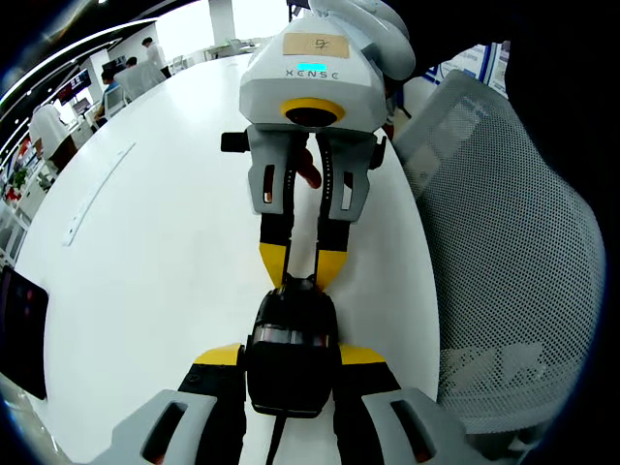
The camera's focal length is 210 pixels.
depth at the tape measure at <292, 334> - 9 centimeters.
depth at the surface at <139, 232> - 22 centimeters.
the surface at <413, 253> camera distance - 20 centimeters.
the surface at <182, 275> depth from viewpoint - 19 centimeters.
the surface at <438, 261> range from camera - 21 centimeters.
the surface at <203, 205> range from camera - 24 centimeters.
